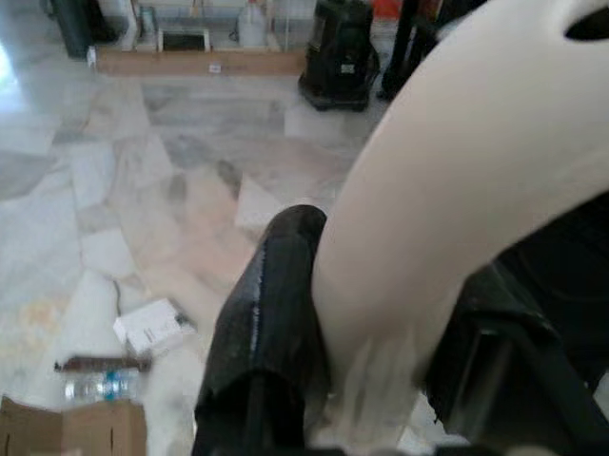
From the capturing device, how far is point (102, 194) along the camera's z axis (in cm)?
118.4

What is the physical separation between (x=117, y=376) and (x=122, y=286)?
0.246 m

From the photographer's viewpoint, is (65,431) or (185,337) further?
(185,337)

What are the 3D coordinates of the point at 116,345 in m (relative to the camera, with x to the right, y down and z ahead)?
(-0.419, 0.276, 0.847)

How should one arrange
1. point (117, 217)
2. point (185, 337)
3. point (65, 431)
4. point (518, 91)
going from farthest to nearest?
point (117, 217)
point (185, 337)
point (65, 431)
point (518, 91)

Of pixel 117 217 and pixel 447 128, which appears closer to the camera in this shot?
pixel 447 128

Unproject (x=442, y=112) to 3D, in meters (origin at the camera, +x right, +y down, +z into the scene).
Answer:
(0.024, -0.019, 0.067)

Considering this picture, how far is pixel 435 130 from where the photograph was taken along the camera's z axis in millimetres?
68

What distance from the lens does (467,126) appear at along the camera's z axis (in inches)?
2.49

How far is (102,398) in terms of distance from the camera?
754mm

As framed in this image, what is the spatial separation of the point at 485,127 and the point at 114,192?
1.294 meters

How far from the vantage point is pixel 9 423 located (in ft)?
2.144

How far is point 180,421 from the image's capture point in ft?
2.489

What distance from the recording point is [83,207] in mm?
1133

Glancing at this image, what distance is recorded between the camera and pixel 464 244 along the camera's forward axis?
0.075 meters

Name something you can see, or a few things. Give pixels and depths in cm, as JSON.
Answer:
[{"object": "dustpan handle", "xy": [447, 190], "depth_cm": 6.9}]
